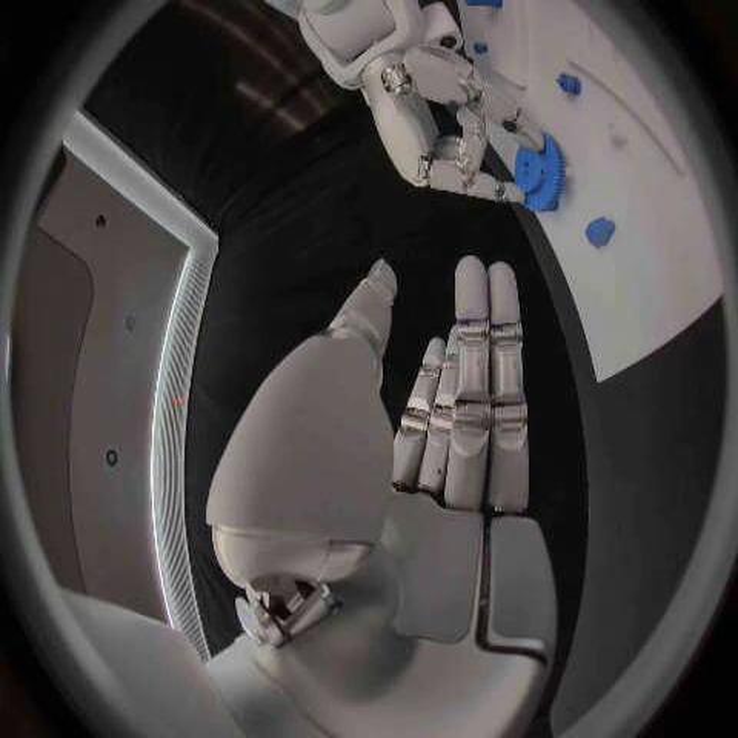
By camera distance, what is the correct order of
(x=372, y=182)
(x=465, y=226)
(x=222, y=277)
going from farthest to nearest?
1. (x=222, y=277)
2. (x=372, y=182)
3. (x=465, y=226)

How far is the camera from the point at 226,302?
104.0 cm

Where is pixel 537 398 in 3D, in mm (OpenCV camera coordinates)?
(415, 60, 426)

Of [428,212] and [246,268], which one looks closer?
[428,212]

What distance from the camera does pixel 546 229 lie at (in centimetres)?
17.2

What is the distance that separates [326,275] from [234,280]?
71.5 centimetres

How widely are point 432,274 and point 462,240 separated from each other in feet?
0.495

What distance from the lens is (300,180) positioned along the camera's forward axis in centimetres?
103.7

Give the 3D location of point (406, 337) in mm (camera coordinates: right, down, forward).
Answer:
(98, -76, 600)

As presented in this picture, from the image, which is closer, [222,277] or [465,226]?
[465,226]

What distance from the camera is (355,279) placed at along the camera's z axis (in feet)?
2.447

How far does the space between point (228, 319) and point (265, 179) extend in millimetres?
805

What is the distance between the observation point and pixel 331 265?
80.5 centimetres

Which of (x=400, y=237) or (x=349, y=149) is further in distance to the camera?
(x=349, y=149)

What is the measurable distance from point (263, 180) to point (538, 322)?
1.626 meters

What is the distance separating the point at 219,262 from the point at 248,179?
0.523 m

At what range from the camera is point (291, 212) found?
3.246 feet

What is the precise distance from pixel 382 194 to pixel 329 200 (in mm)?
284

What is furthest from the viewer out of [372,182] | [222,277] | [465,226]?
[222,277]

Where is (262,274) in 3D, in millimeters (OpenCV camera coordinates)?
(-585, -402, 962)

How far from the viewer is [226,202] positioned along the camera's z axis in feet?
3.542

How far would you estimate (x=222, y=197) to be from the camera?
3.403ft

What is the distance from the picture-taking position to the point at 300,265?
87.1cm
